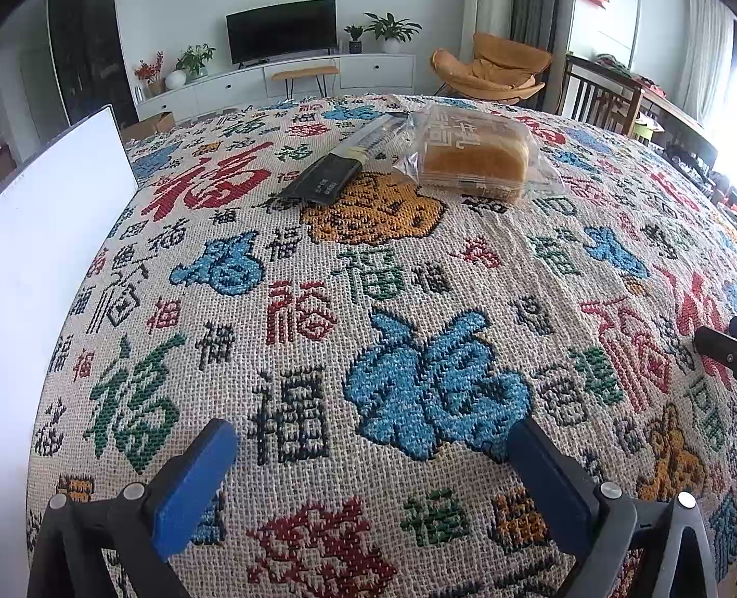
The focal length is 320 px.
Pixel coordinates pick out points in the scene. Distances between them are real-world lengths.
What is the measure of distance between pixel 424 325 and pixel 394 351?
0.063 ft

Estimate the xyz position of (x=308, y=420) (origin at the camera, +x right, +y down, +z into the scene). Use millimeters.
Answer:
(-22, 44, 109)

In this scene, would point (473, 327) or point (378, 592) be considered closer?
point (378, 592)

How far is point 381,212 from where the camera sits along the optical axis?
0.624 feet

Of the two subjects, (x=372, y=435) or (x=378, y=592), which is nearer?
(x=378, y=592)

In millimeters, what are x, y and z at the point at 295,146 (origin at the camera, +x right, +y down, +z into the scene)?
(-68, -146, 275)

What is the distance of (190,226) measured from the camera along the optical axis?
188mm

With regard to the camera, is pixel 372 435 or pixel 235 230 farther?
pixel 235 230

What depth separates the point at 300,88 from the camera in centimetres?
206.6

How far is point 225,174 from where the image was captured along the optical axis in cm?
24.3

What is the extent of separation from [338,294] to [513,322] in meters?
0.08

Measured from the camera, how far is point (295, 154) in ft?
0.86

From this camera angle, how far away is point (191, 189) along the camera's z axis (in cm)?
23.1

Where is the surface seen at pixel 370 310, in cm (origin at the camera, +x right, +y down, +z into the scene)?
(0.1, 0.5, 14.2)

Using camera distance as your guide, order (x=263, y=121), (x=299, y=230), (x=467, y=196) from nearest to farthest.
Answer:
(x=299, y=230), (x=467, y=196), (x=263, y=121)

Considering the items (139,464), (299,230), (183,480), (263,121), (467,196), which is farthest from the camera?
(263,121)

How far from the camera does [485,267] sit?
0.527ft

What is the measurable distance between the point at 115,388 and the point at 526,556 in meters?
0.18

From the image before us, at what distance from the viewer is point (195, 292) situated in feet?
0.49

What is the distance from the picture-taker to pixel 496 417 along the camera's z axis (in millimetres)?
107

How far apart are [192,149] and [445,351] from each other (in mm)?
359

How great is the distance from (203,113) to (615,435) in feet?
9.57

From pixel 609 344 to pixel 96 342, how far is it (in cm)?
27.3
